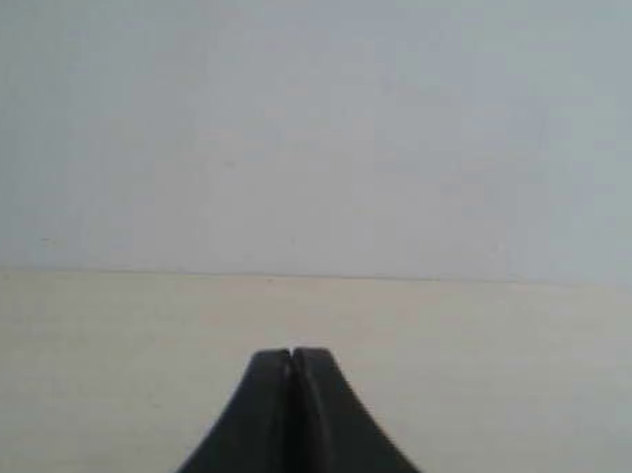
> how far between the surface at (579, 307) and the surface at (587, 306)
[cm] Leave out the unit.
1.4
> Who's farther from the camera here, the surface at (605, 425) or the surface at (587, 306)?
surface at (587, 306)
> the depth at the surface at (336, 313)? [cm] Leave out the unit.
67.9
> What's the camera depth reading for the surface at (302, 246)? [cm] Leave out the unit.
73.8
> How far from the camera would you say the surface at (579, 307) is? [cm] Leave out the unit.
78.7
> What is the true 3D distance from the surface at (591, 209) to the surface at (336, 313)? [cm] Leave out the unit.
35.6
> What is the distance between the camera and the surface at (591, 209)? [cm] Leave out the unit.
82.3
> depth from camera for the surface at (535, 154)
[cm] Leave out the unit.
77.0
